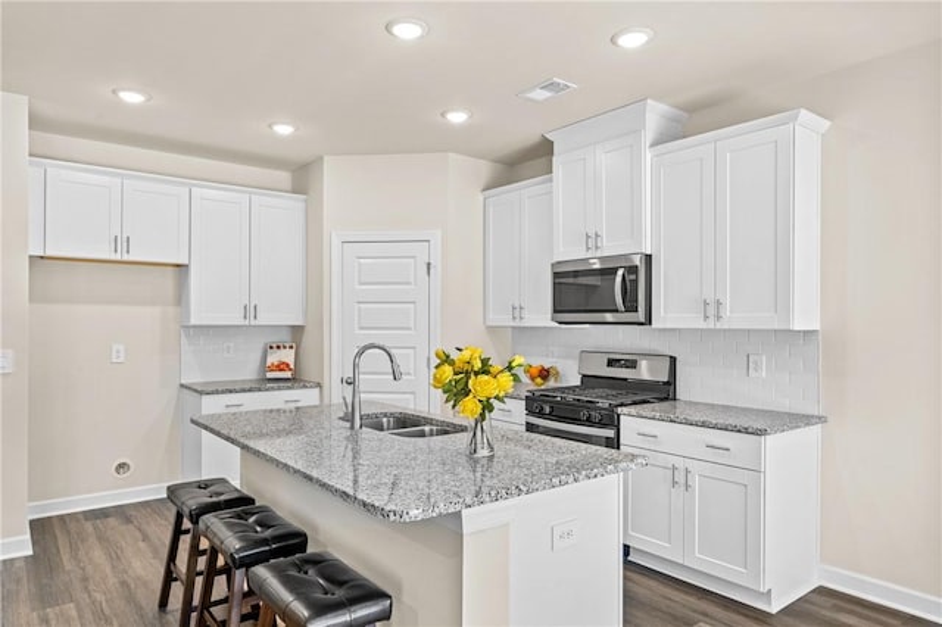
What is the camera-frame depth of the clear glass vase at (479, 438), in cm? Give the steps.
Edge pixels: (479, 416), (485, 457)
Physical size parallel to the image plane ≈ 14.9 cm
Size in the image = √((485 − 479)² + (457 − 416)²) = 41 px
Focal length ≈ 640 px
Distance = focal length × physical size ÷ size in the image = 640 × 14.9 ÷ 41 = 232.6 cm
